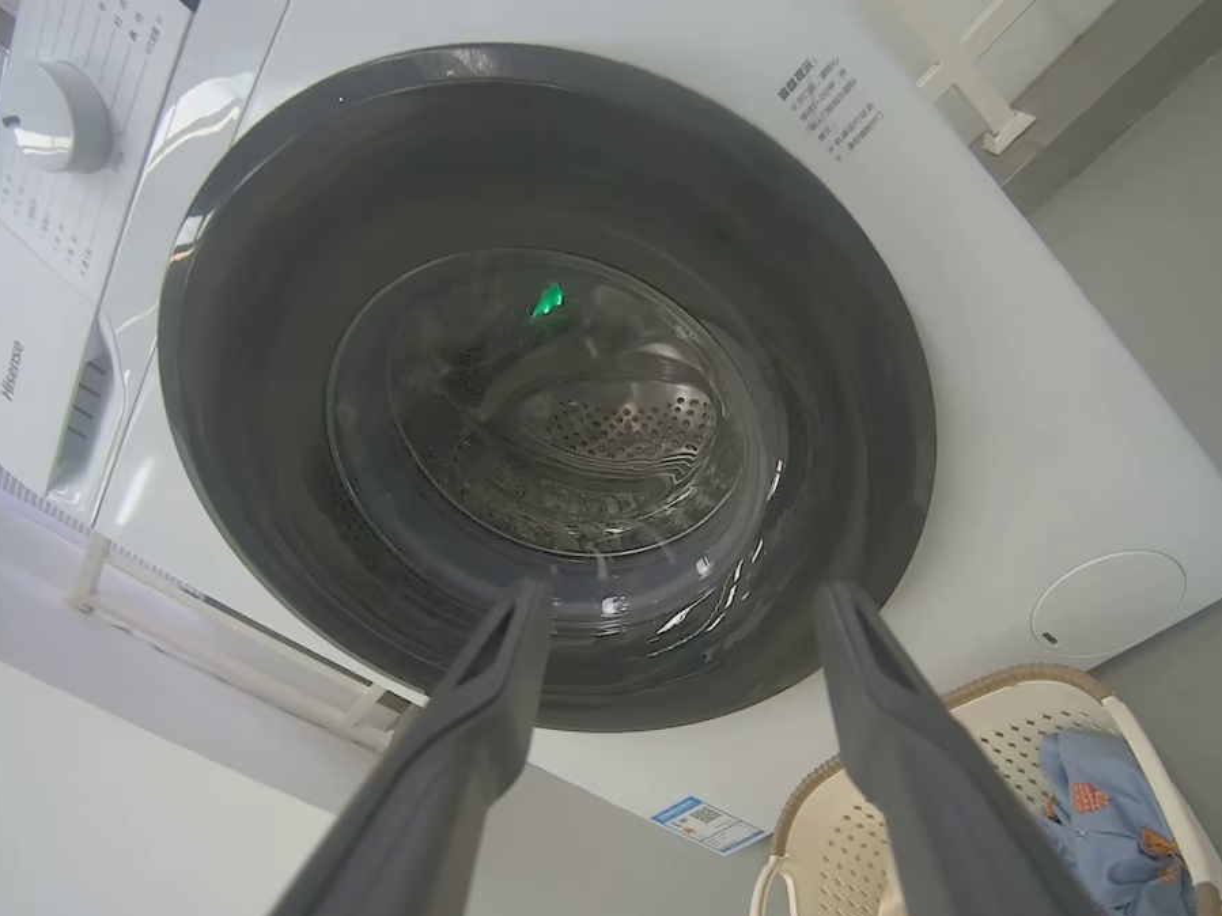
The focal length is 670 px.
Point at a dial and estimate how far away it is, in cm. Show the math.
Pixel: (55, 116)
Endpoints: (0, 110), (112, 123)
Apparent size = √((112 - 0)² + (123 - 110)²) = 113 px
Physical size ≈ 5.7 cm
Distance = focal length · physical size / apparent size = 670 · 5.7 / 113 = 33.8 cm
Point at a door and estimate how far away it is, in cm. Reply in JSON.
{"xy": [246, 408], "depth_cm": 40.0}
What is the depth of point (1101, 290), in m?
0.781
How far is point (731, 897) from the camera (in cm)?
67.6
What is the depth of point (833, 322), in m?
0.333
